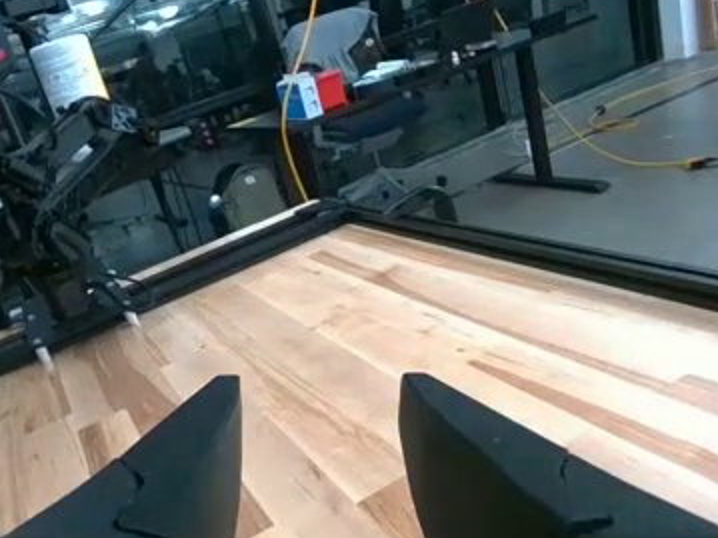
Q1. What is the distance between the spot at pixel 273,45 and the spot at pixel 697,345, measured point to point (inches)?
A1. 145.2 in or so.

Q2. Compared with the spot at pixel 157,501, is the spot at pixel 341,169 farther from the camera? (yes/no)
A2. yes

Q3. please estimate depth for the spot at pixel 273,45
(Unit: inches)
A3. It's about 149.3 in away.

Q4. If I'm looking through this camera, how far away is the spot at pixel 697,345 (inches)?
A4. The depth is 17.3 in.

Q5. Find the distance between the spot at pixel 229,497 and the camera. (Unit: inches)
A5. The spot at pixel 229,497 sits about 3.3 in away.

Q6. Judging from the image, how far is the spot at pixel 341,169 from the spot at pixel 255,399 (inches)?
A6. Estimated: 113.1 in.

Q7. quick q: the spot at pixel 255,399 under 10 in from the cam? (yes/no)
A7. no

